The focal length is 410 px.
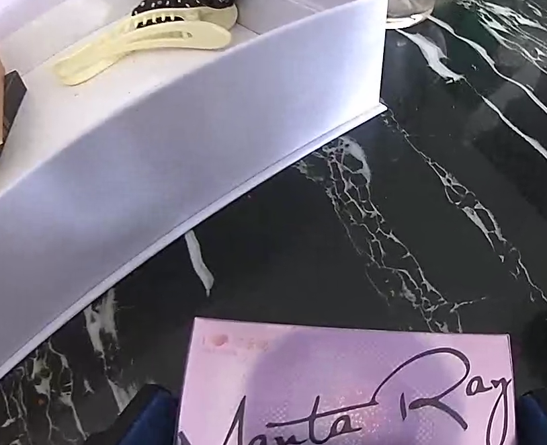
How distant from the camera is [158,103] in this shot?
0.111 meters

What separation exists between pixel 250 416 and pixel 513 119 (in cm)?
17.1

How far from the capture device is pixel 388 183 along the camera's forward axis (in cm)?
15.2

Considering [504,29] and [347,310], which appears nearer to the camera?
[347,310]

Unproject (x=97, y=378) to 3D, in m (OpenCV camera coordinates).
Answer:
(-0.061, 0.049, 0.122)

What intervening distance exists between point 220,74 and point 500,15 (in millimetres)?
233

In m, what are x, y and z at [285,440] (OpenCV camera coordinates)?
(0.001, 0.052, 0.090)

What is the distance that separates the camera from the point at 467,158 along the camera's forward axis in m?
0.156

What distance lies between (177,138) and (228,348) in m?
0.064

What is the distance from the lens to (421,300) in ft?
0.402

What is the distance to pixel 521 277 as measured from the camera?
0.121 metres

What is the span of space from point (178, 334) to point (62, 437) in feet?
0.182

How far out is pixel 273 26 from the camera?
207 mm

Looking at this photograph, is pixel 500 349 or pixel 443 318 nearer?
pixel 500 349

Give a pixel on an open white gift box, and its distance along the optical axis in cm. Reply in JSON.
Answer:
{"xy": [128, 151], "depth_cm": 11.4}

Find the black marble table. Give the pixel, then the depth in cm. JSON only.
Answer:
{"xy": [477, 191], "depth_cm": 14.5}

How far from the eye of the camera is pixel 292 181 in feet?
0.518

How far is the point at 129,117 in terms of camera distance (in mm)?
108

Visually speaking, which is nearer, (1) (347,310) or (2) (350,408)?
(2) (350,408)
